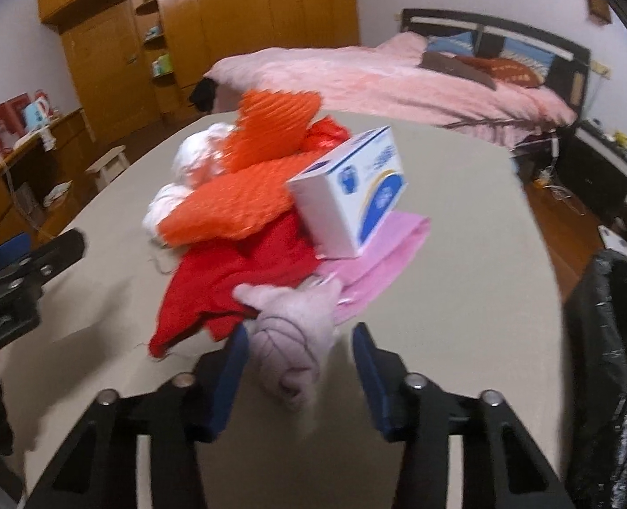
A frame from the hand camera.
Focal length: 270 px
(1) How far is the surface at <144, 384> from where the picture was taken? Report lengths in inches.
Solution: 4.9
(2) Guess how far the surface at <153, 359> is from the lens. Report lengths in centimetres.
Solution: 13.6
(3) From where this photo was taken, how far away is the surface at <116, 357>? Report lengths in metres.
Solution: 0.136
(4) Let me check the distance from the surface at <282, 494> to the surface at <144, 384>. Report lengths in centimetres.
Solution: 10.1
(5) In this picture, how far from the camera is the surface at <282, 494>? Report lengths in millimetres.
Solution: 85
